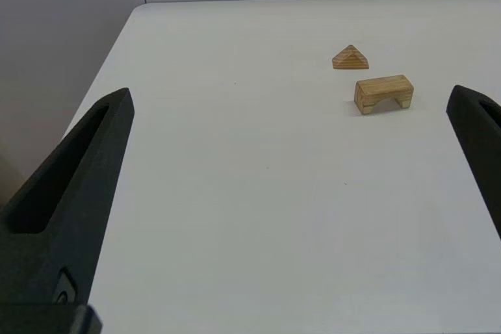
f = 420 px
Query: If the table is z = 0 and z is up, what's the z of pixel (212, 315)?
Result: 0.000 m.
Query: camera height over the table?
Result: 0.321 m.
